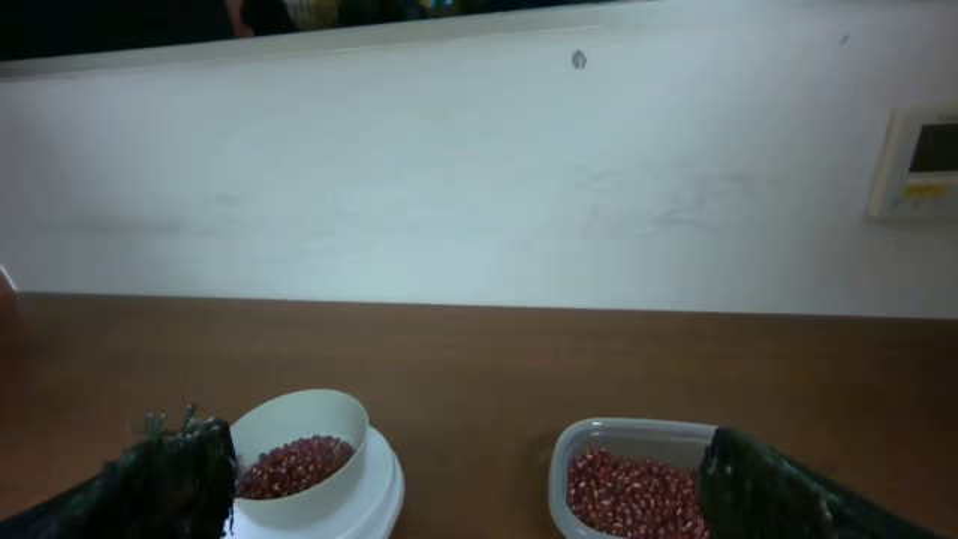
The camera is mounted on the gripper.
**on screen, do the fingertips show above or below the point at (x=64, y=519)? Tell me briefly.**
The fingertips appear above the point at (x=64, y=519) in the image.

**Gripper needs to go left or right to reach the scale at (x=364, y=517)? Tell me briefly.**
Left for the scale at (x=364, y=517).

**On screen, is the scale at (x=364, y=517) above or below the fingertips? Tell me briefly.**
In the picture, the scale at (x=364, y=517) is below the fingertips.

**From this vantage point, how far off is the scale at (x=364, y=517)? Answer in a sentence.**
I'd say 371 millimetres.

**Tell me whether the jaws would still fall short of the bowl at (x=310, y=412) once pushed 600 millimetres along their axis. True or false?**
False

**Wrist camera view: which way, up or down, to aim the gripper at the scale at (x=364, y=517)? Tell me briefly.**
Down, in the camera frame.

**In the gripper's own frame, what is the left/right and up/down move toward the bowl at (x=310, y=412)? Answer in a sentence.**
Move 150 millimetres to the left and 228 millimetres down.

